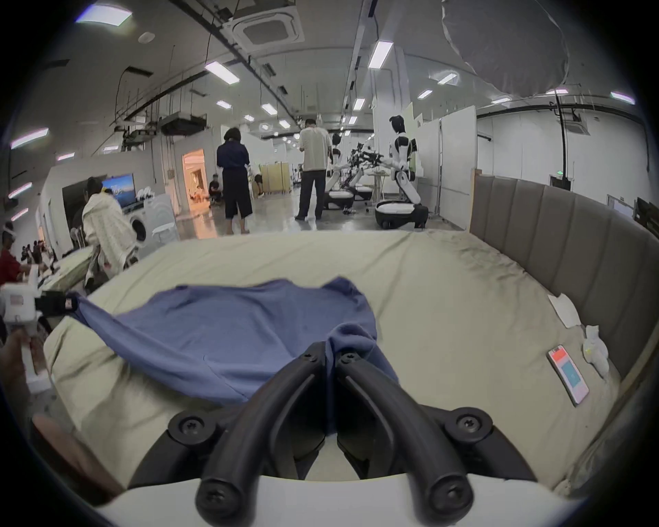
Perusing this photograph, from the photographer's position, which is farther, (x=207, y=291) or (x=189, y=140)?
(x=189, y=140)

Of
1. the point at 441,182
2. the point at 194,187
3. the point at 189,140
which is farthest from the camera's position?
the point at 194,187

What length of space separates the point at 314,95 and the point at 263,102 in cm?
217.3

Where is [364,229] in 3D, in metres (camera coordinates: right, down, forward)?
(0.474, -0.462, 2.590)

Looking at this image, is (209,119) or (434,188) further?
(209,119)

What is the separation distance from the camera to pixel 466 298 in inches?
17.35

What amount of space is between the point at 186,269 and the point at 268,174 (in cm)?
729.9

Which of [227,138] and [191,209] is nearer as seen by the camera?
[227,138]

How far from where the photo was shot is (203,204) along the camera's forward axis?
21.620 ft

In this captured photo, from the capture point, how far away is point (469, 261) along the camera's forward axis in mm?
628

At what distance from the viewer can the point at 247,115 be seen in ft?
19.827

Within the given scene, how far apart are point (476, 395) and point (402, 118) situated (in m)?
2.838

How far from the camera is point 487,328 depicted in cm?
33.5

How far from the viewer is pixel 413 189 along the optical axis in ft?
7.713

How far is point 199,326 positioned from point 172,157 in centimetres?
882.3

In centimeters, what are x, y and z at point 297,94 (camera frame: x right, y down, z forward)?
(-135.2, -710.8, 611.3)

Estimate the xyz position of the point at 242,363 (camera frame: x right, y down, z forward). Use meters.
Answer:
(-0.136, 0.156, 0.261)

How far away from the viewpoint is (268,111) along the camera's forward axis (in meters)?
5.798

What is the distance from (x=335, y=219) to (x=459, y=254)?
2601mm

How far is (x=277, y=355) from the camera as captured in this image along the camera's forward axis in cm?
28.6

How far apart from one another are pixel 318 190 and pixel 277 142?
555.5cm

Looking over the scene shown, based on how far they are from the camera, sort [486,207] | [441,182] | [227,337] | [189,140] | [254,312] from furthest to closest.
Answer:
[189,140]
[441,182]
[486,207]
[254,312]
[227,337]

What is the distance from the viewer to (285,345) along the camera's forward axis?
31.0cm
